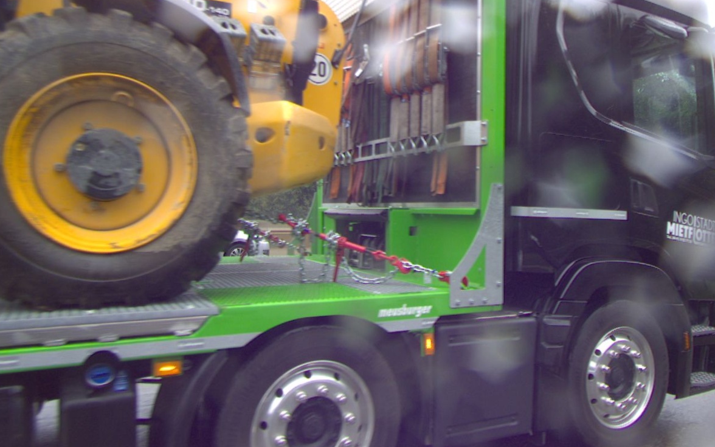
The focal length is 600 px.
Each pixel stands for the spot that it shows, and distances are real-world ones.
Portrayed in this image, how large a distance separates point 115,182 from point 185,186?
28 cm

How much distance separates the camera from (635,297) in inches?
145

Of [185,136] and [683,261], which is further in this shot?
[683,261]

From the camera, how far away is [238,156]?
3075mm

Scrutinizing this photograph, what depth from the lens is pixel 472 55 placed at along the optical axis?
3.02m

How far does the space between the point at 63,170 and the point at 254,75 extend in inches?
50.0

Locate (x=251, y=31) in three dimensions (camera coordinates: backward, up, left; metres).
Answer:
(-3.43, 1.06, 0.60)

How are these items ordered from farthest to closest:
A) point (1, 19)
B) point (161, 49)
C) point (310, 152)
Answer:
point (310, 152) → point (161, 49) → point (1, 19)

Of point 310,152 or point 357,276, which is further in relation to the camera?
point 310,152

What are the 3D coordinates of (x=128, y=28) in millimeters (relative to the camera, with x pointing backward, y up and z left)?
(-2814, 869, 1059)

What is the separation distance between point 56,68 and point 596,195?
2.75 meters

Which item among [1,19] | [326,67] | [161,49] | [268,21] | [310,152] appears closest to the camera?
[1,19]

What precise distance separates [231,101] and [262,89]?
45cm

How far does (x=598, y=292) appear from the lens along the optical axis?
3410mm

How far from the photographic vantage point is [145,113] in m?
2.51

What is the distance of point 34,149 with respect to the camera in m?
2.39

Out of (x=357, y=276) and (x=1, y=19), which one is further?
(x=357, y=276)

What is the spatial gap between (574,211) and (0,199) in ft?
9.26

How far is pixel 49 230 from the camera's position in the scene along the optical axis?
8.04 feet

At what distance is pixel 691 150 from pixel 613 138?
1.01m

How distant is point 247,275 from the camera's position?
3.46m

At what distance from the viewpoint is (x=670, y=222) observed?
12.5 feet

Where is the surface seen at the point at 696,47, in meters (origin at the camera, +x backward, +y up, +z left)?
(-3.69, 1.09, -2.19)
